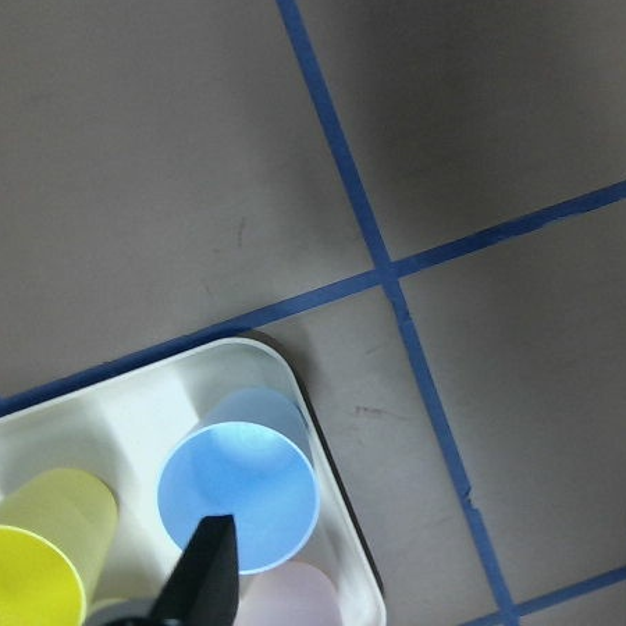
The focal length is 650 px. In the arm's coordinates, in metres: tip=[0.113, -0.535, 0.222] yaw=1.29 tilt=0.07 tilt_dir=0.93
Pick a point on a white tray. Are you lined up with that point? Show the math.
White tray: pixel (117, 427)
Where the gripper would land: (376, 338)
Error right in the picture ≈ -0.154 m
Error up in the picture ≈ -0.047 m
Picture right, in the arm's axes = (cos(yaw), sin(yaw)) = (cos(1.29), sin(1.29)) = (0.277, 0.961)
Picture up, in the arm's axes = (-sin(yaw), cos(yaw)) = (-0.961, 0.277)
Move = error right × picture right + error up × picture up = -0.154 × (0.277, 0.961) + (-0.047) × (-0.961, 0.277) = (0.003, -0.161) m
Goal = tip + move = (0.113, -0.535) + (0.003, -0.161) = (0.116, -0.696) m
Distance to move = √(0.003² + (-0.161)²) = 0.161 m
Lined up (within 0.02 m)? 0.161 ≥ 0.02, so no
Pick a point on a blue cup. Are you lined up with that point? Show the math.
Blue cup: pixel (241, 465)
Where the gripper would land: (376, 338)
Error right in the picture ≈ -0.083 m
Error up in the picture ≈ -0.073 m
Picture right, in the arm's axes = (cos(yaw), sin(yaw)) = (cos(1.29), sin(1.29)) = (0.277, 0.961)
Picture up, in the arm's axes = (-sin(yaw), cos(yaw)) = (-0.961, 0.277)
Move = error right × picture right + error up × picture up = -0.083 × (0.277, 0.961) + (-0.073) × (-0.961, 0.277) = (0.047, -0.100) m
Goal = tip + move = (0.113, -0.535) + (0.047, -0.100) = (0.160, -0.635) m
Distance to move = √(0.047² + (-0.100)²) = 0.110 m
Lined up (within 0.02 m)? 0.110 ≥ 0.02, so no
